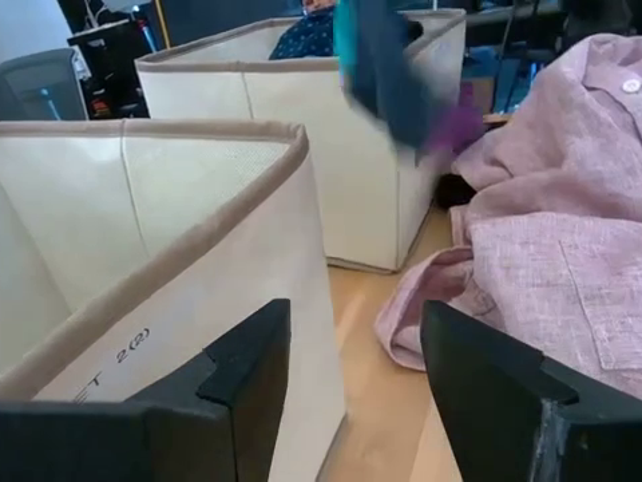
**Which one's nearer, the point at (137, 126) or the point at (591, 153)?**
the point at (137, 126)

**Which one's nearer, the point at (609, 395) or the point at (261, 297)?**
the point at (609, 395)

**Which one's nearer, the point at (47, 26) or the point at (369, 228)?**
the point at (369, 228)

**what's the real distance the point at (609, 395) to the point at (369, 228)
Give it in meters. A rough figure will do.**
0.37 metres

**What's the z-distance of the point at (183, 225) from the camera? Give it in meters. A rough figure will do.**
0.27 metres

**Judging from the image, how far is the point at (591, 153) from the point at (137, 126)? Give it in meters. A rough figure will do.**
0.34 metres

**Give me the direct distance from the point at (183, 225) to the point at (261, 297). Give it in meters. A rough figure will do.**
0.12 metres

